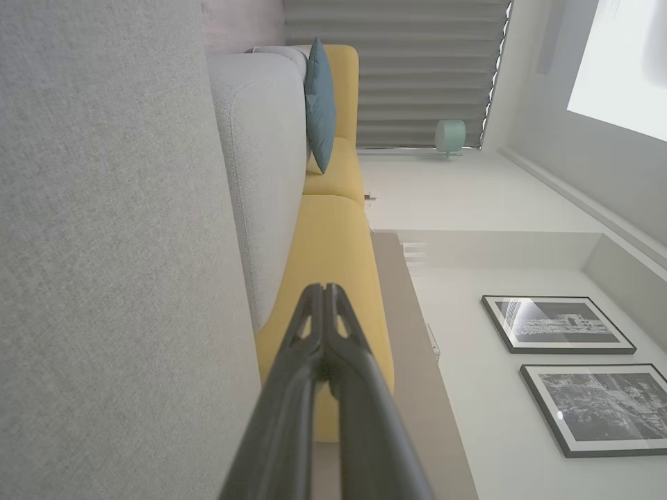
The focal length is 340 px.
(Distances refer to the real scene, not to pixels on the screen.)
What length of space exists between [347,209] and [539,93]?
2762 mm

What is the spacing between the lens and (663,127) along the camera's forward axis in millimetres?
2023

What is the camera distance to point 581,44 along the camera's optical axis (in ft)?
8.86

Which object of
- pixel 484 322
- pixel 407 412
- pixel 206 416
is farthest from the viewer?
pixel 484 322

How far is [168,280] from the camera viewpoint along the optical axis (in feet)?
0.80

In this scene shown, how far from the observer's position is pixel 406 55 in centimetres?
334.0

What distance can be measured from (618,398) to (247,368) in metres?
1.63

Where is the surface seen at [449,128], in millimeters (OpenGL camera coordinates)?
(1063, 1118, -3198)

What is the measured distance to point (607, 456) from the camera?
1.17 meters

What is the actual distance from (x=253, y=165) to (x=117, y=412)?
0.51 metres

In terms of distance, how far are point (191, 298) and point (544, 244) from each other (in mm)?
2376

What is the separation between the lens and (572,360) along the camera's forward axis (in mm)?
1554

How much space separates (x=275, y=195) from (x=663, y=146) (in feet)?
7.98

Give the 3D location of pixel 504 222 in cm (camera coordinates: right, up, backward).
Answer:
(110.2, 17.6, -222.2)

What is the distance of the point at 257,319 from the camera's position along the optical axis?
784mm

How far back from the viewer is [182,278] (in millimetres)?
267

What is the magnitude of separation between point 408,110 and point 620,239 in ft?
7.50

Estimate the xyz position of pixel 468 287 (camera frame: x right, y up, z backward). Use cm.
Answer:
(81.4, -23.0, -206.5)

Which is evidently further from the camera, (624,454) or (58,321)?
(624,454)

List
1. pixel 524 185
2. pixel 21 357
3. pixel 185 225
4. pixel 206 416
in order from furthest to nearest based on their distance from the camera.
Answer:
pixel 524 185
pixel 206 416
pixel 185 225
pixel 21 357

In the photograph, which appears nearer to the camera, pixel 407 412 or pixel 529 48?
pixel 407 412

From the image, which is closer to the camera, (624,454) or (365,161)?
(624,454)

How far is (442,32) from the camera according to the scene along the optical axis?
3.25 metres
